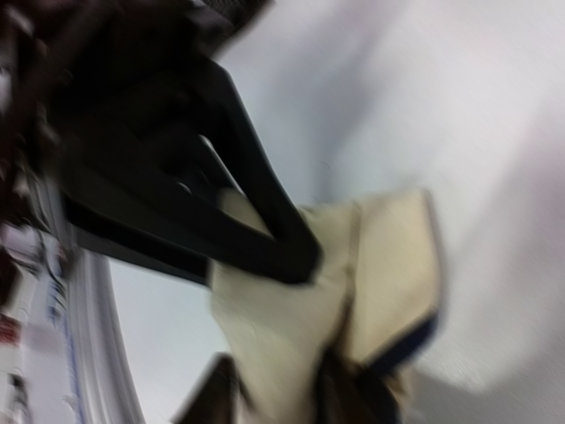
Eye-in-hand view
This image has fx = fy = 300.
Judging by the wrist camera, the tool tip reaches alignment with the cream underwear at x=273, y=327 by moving up.
